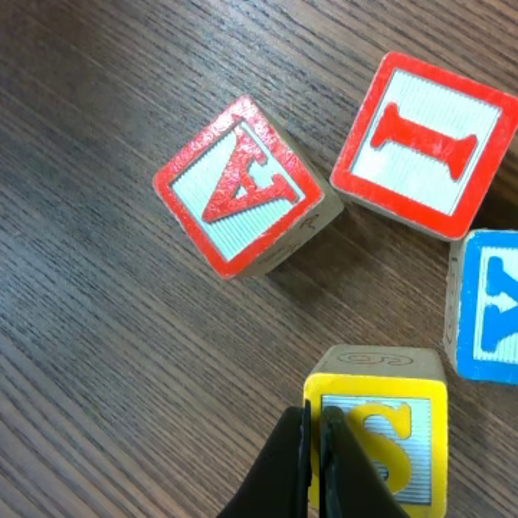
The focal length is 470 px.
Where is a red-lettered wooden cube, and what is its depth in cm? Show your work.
Pixel: (243, 193)
Opposite edges: (191, 238), (293, 151)
Size in pixels = √((293 − 191)² + (238 − 151)²) = 134 px
True size ≈ 3.0 cm
Distance = focal length × true size / size in pixels = 470 × 3.0 / 134 = 10.5 cm
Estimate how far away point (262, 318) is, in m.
0.133
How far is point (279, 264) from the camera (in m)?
0.131
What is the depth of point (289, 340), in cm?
13.1
